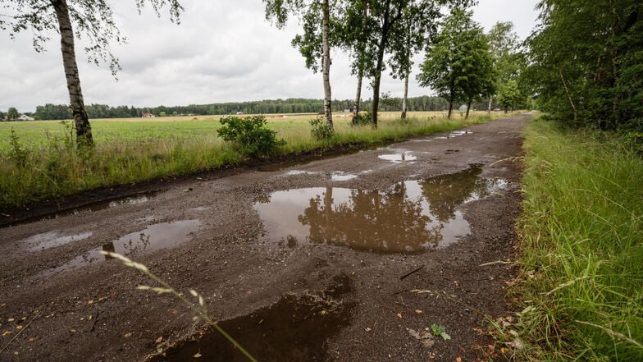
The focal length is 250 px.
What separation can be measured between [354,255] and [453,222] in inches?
74.3

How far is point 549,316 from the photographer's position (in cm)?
197

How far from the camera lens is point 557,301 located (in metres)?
2.05

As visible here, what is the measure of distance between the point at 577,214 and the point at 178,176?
307 inches

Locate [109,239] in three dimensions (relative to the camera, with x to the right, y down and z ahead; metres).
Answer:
(-3.01, 0.83, 3.61)

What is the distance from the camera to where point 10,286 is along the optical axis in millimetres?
2648

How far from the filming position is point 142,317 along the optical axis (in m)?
2.21

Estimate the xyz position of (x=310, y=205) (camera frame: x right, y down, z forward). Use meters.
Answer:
(-0.21, 0.46, 4.76)

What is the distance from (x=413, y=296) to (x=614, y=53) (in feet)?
34.8

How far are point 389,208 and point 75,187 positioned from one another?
6539 mm

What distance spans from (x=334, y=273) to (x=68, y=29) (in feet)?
30.1

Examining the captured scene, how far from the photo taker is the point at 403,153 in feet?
31.5

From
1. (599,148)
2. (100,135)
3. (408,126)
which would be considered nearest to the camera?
(599,148)

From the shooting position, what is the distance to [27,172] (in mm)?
5188

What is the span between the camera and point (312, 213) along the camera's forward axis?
4379 mm

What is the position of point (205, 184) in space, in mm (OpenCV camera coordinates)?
(-2812, 80, 6160)

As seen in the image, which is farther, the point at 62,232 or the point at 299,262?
the point at 62,232

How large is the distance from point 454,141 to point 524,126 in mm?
13724

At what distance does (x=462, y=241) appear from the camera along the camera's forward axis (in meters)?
3.35

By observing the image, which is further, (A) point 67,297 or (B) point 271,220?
(B) point 271,220

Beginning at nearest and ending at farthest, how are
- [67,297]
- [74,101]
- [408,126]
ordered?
1. [67,297]
2. [74,101]
3. [408,126]

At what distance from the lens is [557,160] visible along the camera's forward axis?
199 inches

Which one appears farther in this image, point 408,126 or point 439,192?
point 408,126
